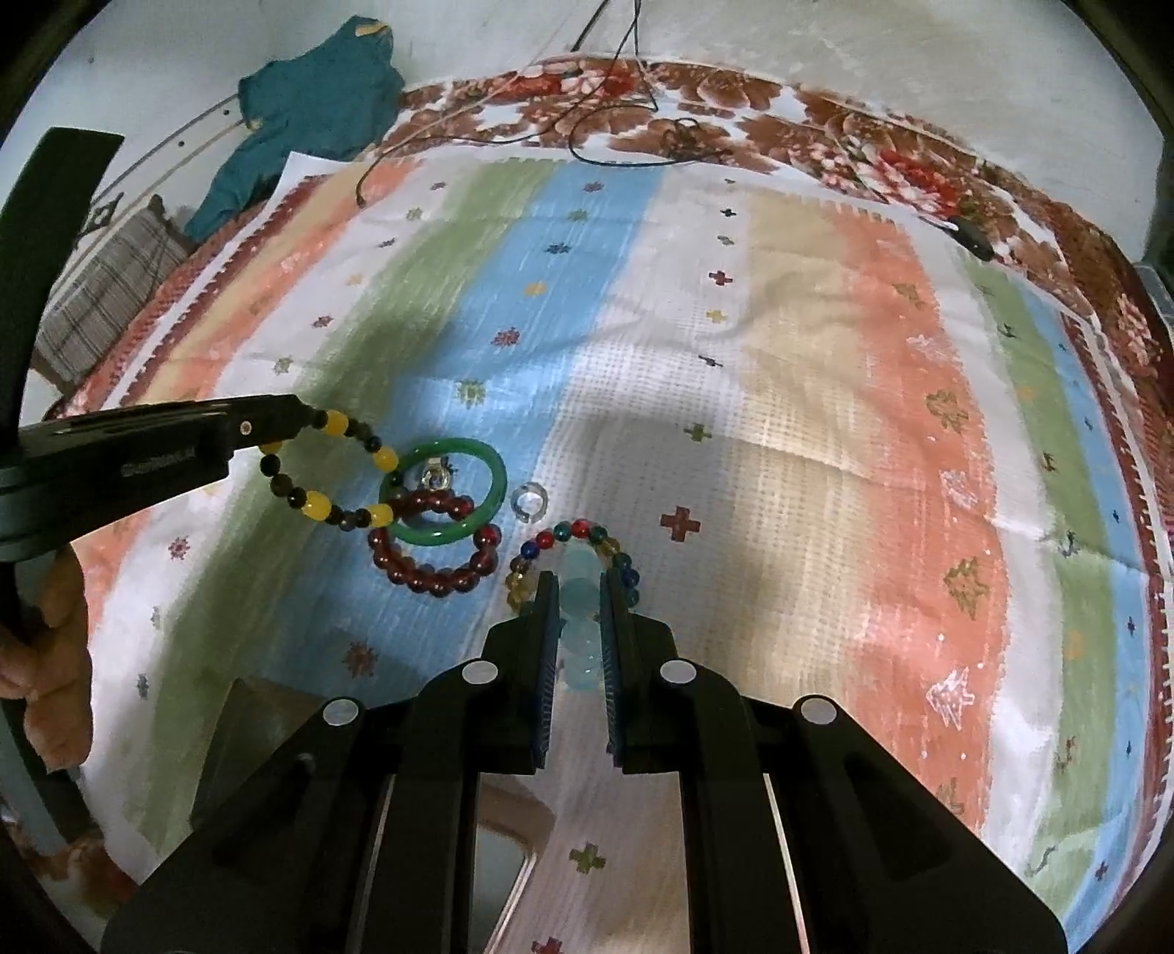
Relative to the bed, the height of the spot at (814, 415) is 0.0 inches.
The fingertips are 3.3 inches off the bed.
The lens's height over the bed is 8.5 inches.
